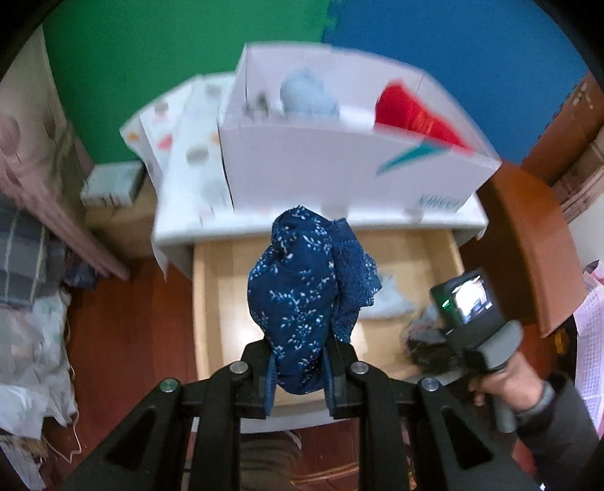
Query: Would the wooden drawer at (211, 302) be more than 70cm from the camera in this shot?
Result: nope
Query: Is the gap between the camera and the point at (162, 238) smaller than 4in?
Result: nope
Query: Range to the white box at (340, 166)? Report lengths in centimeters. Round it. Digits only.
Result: 19
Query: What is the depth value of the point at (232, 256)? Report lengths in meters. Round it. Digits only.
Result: 0.37
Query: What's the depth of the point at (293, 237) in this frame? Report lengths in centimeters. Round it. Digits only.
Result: 8
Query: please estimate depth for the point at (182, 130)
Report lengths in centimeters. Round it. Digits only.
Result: 28
